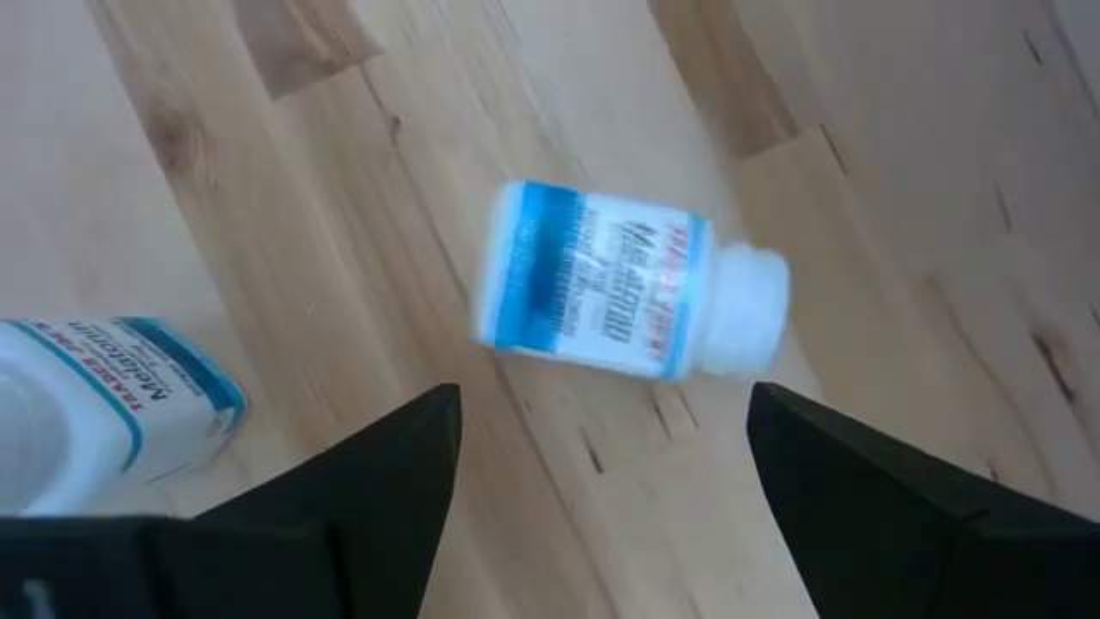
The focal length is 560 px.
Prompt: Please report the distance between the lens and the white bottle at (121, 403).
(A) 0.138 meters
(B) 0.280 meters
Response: (A) 0.138 meters

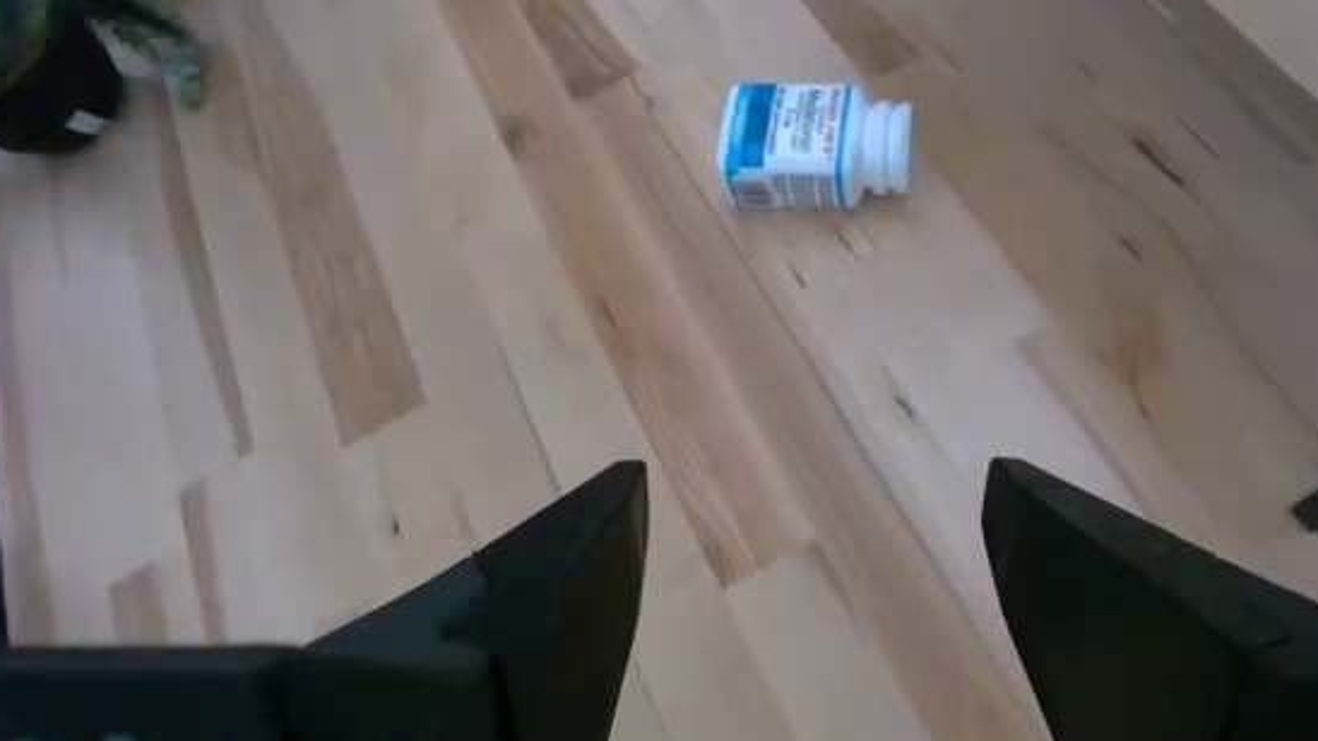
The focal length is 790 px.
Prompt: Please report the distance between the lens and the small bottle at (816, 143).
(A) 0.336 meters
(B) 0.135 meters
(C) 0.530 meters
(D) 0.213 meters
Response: (A) 0.336 meters

